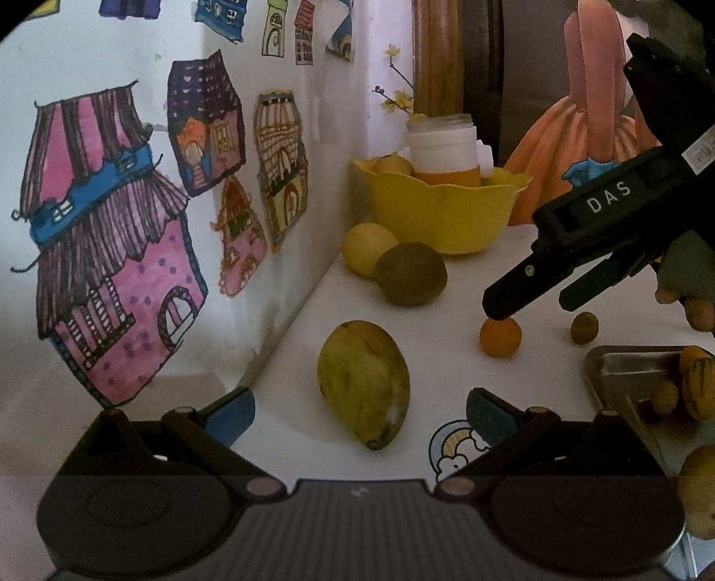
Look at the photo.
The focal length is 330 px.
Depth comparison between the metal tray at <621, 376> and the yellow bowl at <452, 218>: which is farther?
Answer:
It's the yellow bowl.
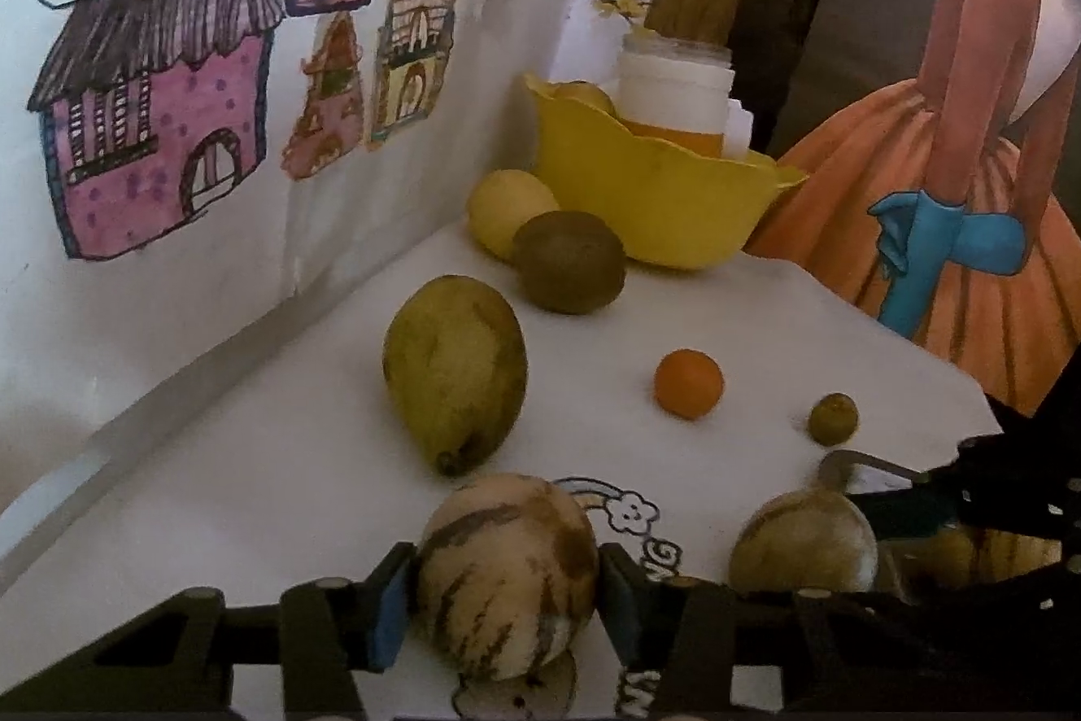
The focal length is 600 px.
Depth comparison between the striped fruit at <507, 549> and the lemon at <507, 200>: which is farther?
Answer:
It's the lemon.
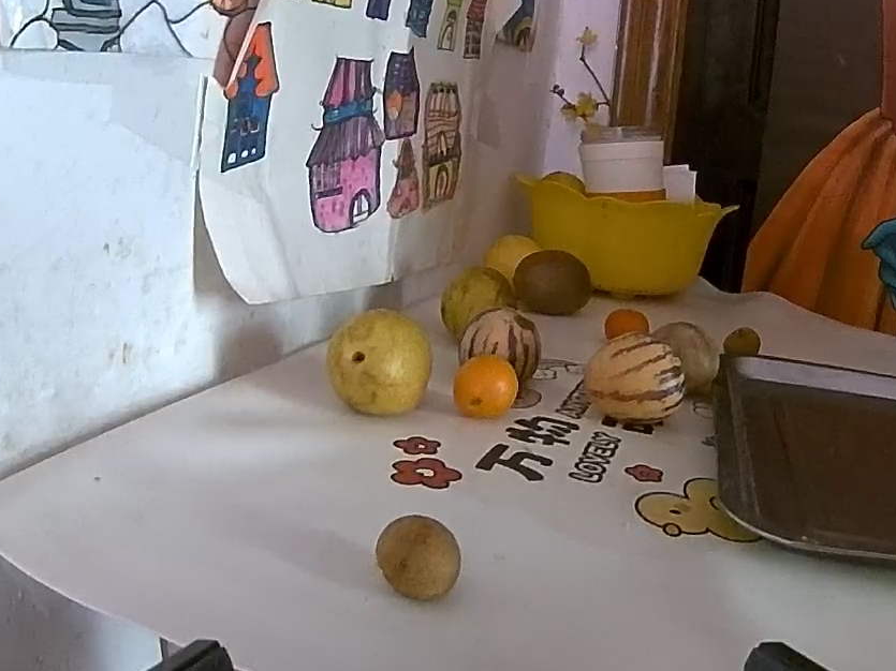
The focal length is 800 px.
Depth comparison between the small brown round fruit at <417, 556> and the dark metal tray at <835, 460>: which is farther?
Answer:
It's the dark metal tray.
